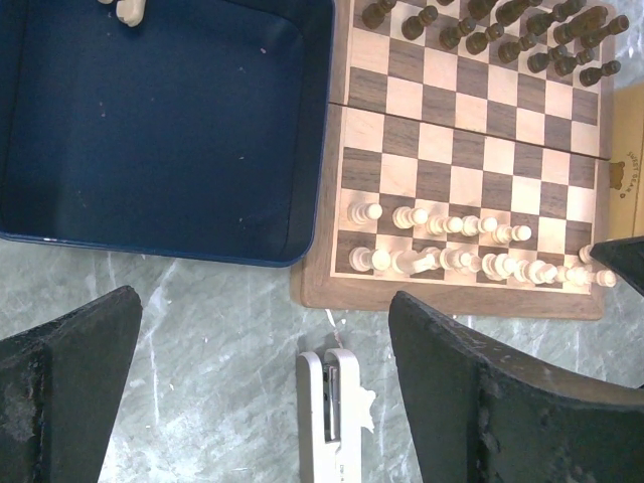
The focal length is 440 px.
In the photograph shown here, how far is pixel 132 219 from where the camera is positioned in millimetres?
275

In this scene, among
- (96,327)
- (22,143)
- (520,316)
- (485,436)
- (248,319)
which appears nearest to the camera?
(485,436)

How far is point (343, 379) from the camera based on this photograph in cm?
30.4

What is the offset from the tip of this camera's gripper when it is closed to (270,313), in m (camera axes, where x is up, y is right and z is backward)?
(-0.034, -0.018, -0.166)

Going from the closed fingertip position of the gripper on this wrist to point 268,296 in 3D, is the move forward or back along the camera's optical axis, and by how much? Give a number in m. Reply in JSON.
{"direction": "forward", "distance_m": 0.165}

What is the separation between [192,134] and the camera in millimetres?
292

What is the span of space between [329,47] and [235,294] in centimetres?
17.5

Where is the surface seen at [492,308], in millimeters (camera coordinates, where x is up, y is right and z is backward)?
(-54, 136, -362)

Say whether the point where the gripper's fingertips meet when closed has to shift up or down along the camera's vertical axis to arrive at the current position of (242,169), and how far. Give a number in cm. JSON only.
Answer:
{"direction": "up", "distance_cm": 6.9}

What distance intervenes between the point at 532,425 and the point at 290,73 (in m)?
0.300

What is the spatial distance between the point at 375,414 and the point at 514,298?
14.8cm

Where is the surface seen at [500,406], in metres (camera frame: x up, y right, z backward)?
(-0.028, 0.030, -0.076)

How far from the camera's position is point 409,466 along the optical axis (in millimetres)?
356

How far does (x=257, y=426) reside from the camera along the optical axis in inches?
12.10

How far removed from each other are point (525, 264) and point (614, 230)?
0.115 m

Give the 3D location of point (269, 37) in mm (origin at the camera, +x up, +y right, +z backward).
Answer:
(149, -39, -315)

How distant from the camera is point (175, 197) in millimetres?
287

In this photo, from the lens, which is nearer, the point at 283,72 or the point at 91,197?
the point at 91,197

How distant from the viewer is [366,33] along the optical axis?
0.321 metres

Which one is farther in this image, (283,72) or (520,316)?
(520,316)

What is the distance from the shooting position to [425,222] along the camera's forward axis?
13.25 inches

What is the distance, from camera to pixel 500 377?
77 mm

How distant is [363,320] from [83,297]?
203 millimetres

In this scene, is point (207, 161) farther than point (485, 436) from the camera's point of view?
Yes

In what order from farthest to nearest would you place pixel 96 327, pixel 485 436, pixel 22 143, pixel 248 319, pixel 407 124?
pixel 407 124, pixel 248 319, pixel 22 143, pixel 96 327, pixel 485 436

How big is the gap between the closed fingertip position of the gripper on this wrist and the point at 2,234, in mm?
149

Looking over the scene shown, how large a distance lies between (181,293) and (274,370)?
0.288 ft
